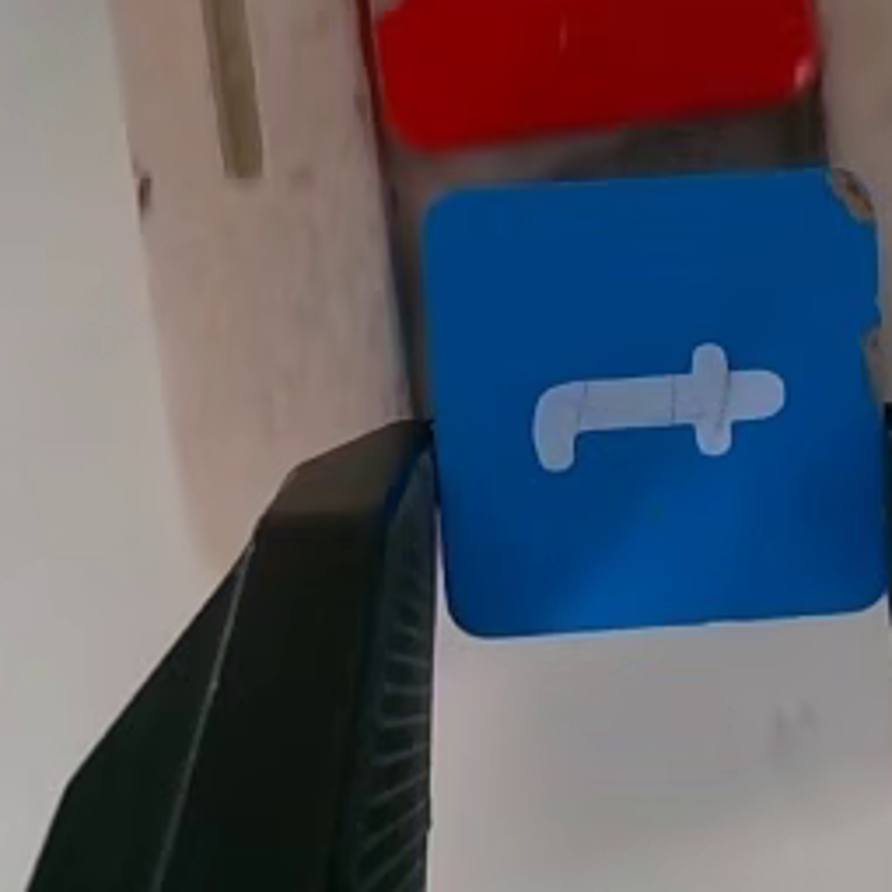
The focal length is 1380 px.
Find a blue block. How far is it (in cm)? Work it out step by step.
Position in the image: (652, 383)
Edge pixels: (645, 179), (671, 623)
Apparent span = √((671 - 645)² + (623 - 179)²) = 445 px
True span ≈ 3.0 cm
Depth = focal length × true span / apparent span = 1380 × 3.0 / 445 = 9.3 cm
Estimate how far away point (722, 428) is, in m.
0.09
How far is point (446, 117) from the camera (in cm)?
10.7
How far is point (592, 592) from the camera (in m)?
0.09
